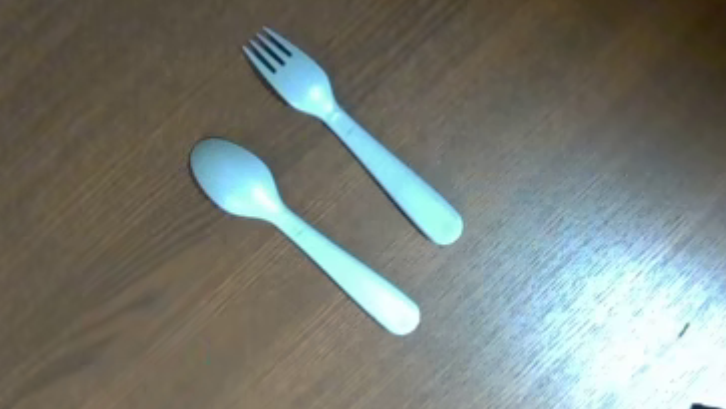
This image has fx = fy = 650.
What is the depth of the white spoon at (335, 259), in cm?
36.7
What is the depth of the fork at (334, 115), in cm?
36.3
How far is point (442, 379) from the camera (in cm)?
38.7
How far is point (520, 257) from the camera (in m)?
0.386
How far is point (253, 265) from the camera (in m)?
0.367
